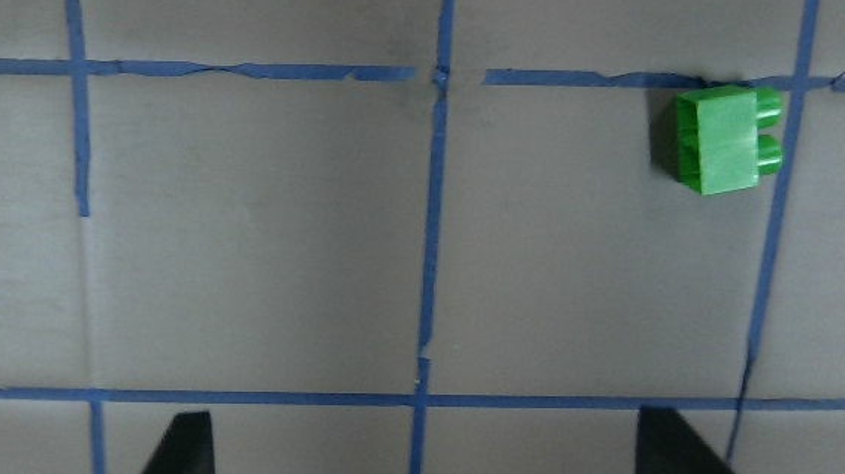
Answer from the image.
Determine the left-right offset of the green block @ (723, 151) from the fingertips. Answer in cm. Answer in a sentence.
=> I need to move sideways to line up with the green block @ (723, 151), and the move is 21.0 cm right.
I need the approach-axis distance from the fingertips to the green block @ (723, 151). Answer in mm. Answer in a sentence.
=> The fingertips would draw even with the green block @ (723, 151) after a forward move of 281 mm.
